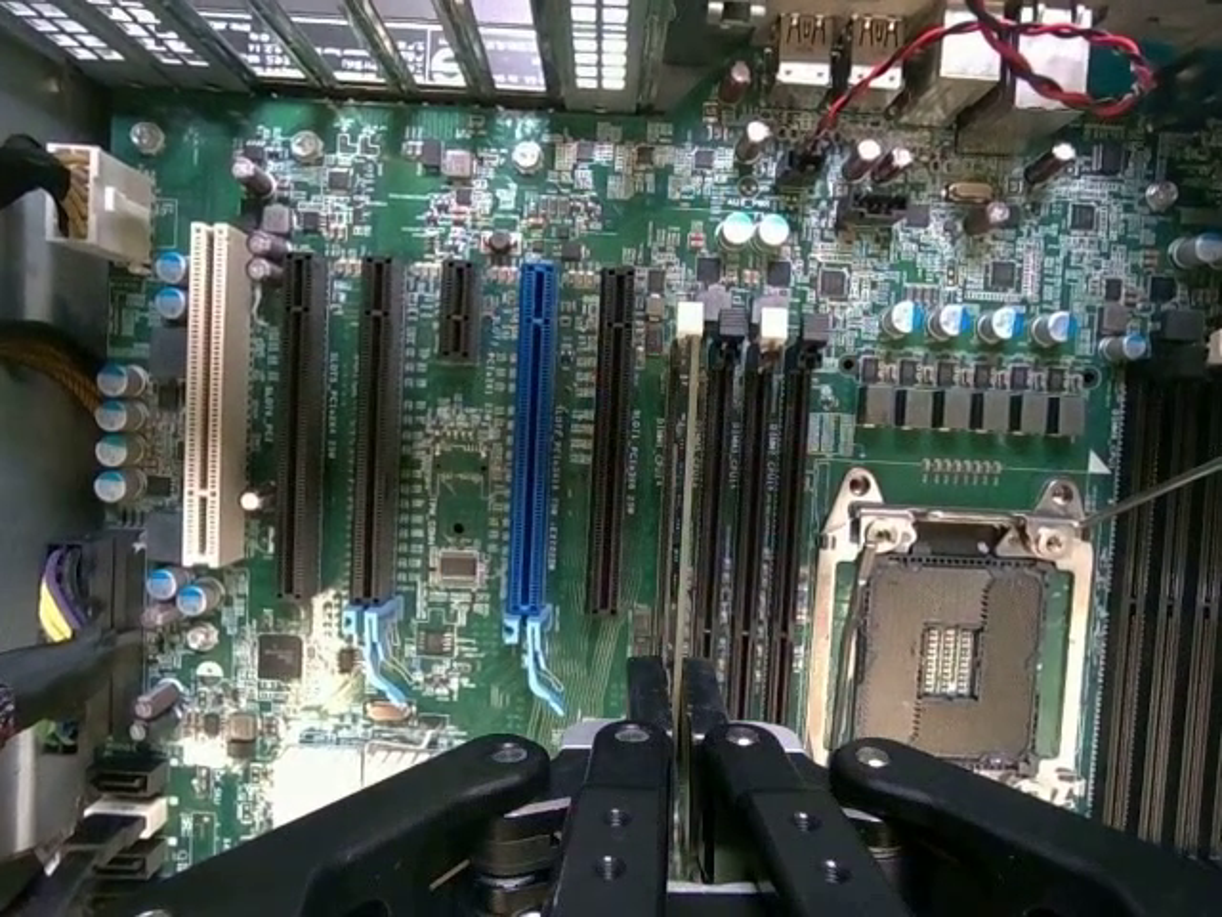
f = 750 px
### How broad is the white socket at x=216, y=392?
0.6 inches

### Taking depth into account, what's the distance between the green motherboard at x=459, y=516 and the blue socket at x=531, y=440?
1.2 inches

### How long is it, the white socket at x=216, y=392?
3.3 inches

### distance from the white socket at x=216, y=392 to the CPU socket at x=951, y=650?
7.9 inches

